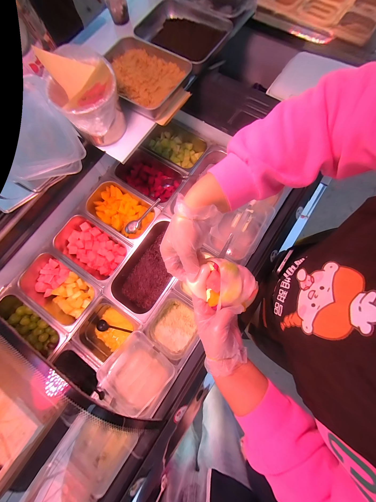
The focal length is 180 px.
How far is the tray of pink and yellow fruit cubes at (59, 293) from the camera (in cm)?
60.3
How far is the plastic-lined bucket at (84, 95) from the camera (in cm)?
43.3
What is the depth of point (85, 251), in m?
0.591
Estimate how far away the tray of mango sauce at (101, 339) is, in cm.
58.2
